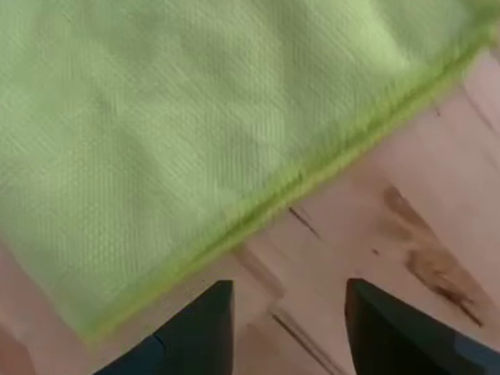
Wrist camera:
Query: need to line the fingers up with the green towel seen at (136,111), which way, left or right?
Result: left
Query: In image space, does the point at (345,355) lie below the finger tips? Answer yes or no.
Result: Yes
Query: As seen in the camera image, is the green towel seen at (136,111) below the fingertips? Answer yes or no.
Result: No
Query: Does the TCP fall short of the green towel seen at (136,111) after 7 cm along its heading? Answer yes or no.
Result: No
